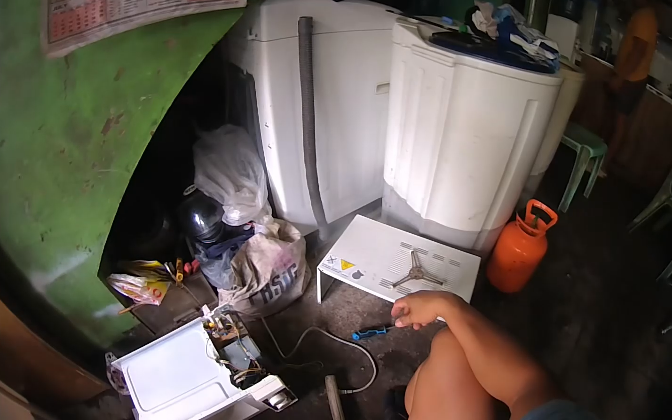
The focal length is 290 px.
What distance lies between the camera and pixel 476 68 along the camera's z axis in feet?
1.805

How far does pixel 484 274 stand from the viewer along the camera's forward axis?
1.063 metres

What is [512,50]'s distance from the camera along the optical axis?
62.7 cm

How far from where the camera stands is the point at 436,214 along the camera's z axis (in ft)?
2.911

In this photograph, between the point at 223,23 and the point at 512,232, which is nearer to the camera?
the point at 223,23

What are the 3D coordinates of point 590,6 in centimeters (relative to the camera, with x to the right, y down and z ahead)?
(184.9, -151.3, 108.6)

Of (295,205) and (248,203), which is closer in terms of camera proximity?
(248,203)

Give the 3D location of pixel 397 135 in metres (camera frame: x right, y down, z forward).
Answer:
(0.199, -0.243, 0.908)

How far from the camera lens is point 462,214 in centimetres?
84.0

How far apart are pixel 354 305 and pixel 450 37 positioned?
3.094ft

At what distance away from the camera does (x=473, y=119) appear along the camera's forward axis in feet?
2.074

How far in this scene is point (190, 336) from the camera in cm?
66.1

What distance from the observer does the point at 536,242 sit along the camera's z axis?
0.788m

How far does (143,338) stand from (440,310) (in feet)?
3.172

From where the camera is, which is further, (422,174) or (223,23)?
(422,174)

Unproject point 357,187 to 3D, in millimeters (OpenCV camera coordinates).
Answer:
(83, -86, 1095)

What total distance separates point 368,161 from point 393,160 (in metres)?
0.127

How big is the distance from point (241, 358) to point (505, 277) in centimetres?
87.9

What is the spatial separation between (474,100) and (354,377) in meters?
0.859

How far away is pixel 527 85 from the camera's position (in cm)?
53.6

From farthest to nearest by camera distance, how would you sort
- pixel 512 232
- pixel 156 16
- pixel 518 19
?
pixel 512 232 > pixel 518 19 > pixel 156 16

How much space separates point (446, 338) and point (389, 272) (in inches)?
15.25

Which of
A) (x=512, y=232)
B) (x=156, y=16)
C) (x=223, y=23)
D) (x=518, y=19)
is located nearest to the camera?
(x=156, y=16)
